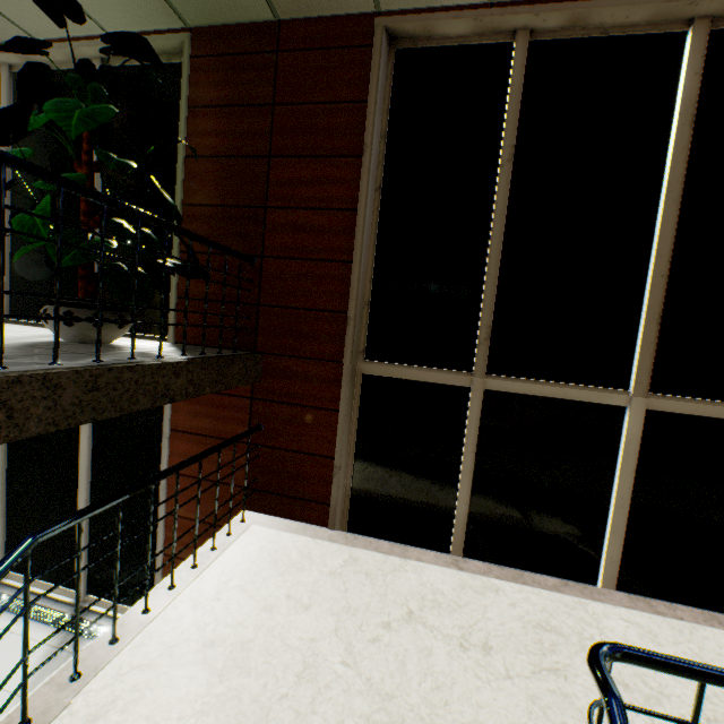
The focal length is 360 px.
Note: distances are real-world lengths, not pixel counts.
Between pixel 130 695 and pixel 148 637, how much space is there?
1.24 feet

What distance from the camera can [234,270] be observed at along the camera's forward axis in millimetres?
3852

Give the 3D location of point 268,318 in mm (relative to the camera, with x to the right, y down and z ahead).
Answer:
(-980, -458, 3803)

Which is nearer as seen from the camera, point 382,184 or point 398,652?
point 398,652

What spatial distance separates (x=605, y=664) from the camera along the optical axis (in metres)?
1.32

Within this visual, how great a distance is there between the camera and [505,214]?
337 centimetres

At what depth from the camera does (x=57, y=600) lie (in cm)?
466

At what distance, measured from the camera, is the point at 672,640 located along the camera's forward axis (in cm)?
274

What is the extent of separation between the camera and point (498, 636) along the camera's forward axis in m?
2.62

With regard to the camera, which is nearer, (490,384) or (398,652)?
(398,652)

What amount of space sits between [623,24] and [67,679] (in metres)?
6.17

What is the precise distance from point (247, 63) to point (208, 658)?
16.6 feet

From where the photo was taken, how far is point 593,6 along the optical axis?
2990 mm

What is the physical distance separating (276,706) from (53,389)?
6.74ft

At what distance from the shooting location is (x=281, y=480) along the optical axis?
3.89m

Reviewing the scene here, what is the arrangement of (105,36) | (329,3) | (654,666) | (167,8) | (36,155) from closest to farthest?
1. (654,666)
2. (105,36)
3. (329,3)
4. (167,8)
5. (36,155)

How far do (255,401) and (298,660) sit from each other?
230 cm

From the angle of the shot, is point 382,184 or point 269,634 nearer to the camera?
point 269,634

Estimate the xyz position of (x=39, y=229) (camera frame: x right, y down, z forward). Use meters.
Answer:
(-2.24, -0.92, 2.51)

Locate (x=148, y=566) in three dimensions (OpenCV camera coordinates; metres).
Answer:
(-1.47, 1.41, 2.49)

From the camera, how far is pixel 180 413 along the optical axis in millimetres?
4102

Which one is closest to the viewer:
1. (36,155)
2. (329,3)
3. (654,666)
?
(654,666)

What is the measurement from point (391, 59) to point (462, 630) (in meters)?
5.01
